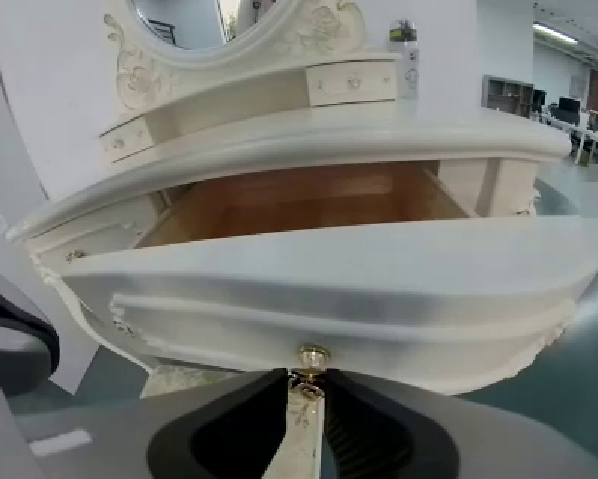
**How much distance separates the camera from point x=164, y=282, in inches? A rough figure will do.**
It's roughly 5 inches from the lens.

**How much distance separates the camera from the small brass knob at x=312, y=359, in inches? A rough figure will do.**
It's roughly 5 inches from the lens.

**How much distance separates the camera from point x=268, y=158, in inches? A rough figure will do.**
It's roughly 8 inches from the lens.

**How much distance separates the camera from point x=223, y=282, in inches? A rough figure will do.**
It's roughly 5 inches from the lens.

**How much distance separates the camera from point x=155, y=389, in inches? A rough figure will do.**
It's roughly 13 inches from the lens.

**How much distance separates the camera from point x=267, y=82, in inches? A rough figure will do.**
It's roughly 18 inches from the lens.

